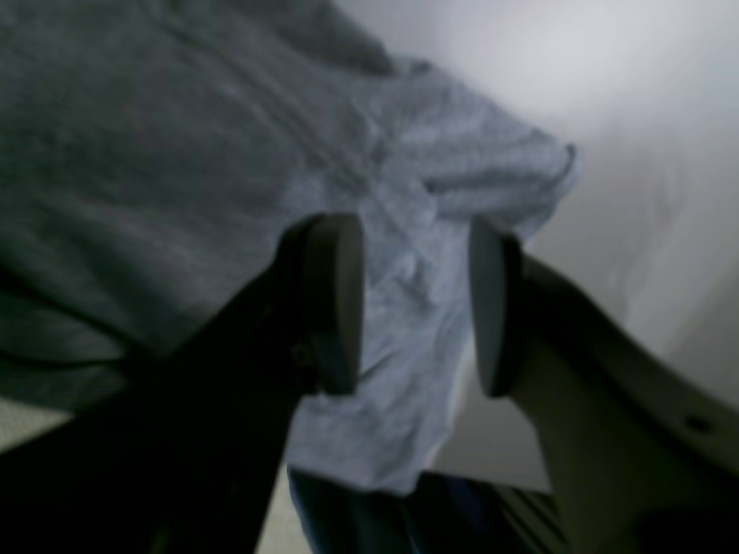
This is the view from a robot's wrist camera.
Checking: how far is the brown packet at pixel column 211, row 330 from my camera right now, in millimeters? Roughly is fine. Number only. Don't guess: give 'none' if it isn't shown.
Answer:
none
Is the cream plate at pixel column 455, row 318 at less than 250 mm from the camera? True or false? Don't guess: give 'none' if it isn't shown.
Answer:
none
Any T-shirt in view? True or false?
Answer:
True
